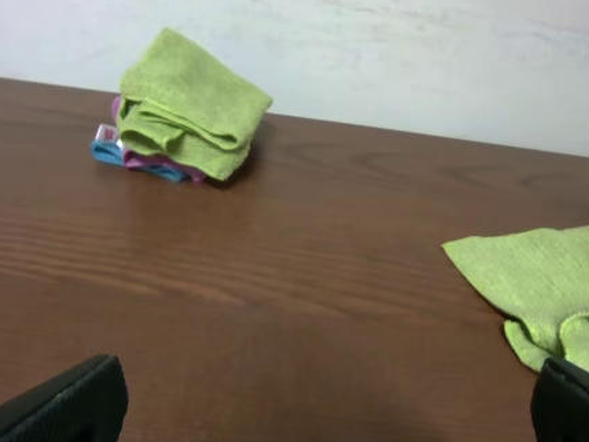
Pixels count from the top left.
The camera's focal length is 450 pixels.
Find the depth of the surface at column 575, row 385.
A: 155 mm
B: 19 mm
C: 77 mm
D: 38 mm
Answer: C
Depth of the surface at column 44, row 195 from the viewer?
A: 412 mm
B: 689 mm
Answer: A
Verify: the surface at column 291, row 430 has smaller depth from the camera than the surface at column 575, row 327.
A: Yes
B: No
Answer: A
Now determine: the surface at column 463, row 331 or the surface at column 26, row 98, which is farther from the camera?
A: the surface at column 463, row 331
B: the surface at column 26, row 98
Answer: B
